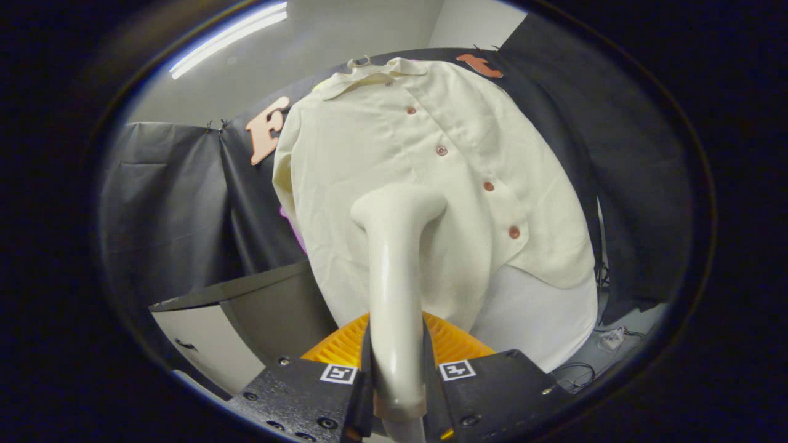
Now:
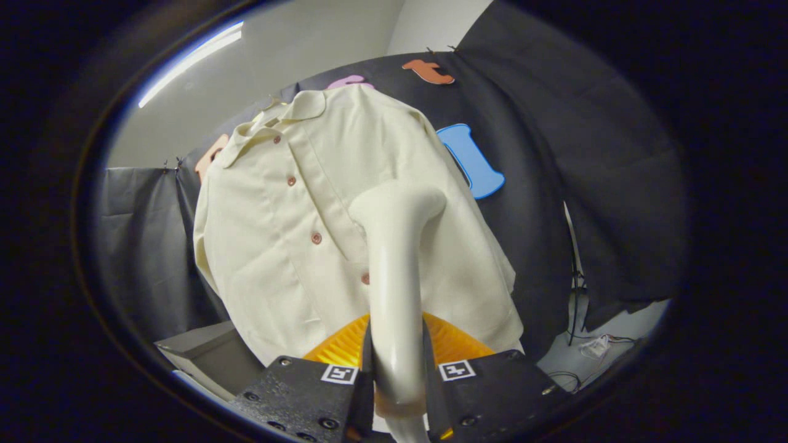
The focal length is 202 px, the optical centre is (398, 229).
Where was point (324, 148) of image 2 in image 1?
[436, 96]
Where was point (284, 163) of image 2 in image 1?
[403, 98]
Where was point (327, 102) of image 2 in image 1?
[426, 68]
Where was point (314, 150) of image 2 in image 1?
[429, 95]
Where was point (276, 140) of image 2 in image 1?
[387, 84]
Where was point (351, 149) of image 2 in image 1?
[460, 100]
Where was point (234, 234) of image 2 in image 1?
[339, 148]
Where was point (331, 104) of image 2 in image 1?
[431, 70]
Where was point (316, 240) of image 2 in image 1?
[442, 154]
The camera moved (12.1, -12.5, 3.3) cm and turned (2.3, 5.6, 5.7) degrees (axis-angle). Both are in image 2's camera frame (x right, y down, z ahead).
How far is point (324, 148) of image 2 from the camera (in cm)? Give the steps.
In image 1: (436, 96)
Lens distortion: too large to triangulate
Depth ≈ 25.8 cm
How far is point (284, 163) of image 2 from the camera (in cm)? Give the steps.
In image 1: (403, 98)
Lens distortion: too large to triangulate
Depth ≈ 24.7 cm
